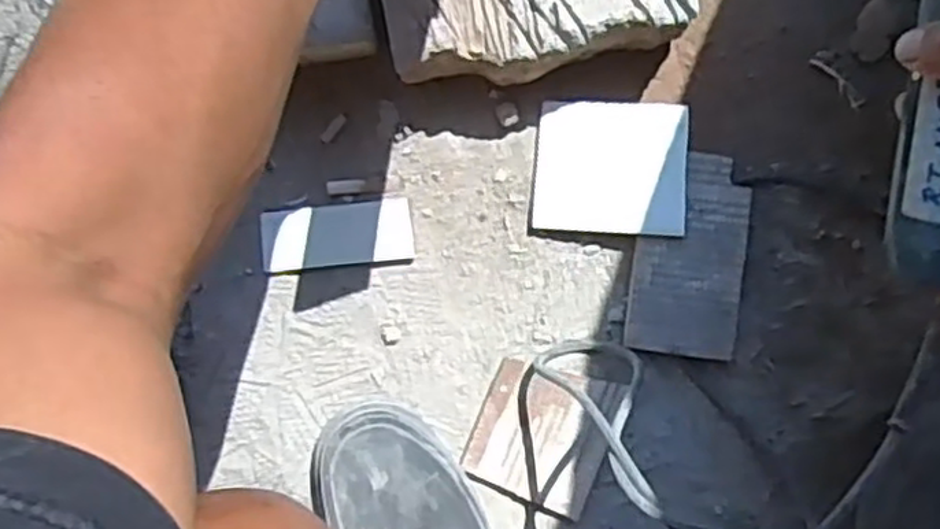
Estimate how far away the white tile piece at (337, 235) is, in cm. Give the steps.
Edge pixels: (261, 243), (412, 226)
Physical size ~ 11.1 cm
Size in pixels = sqrt((412 - 261)**2 + (243 - 226)**2) = 152 px
Focal length ~ 870 px
Distance from the camera = focal length * physical size / size in pixels = 870 * 11.1 / 152 = 63.5 cm
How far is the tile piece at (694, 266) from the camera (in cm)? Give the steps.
Edge pixels: (701, 152), (676, 355)
Physical size ~ 14.6 cm
Size in pixels = sqrt((701 - 676)**2 + (355 - 152)**2) = 205 px
Distance from the camera = focal length * physical size / size in pixels = 870 * 14.6 / 205 = 62.0 cm
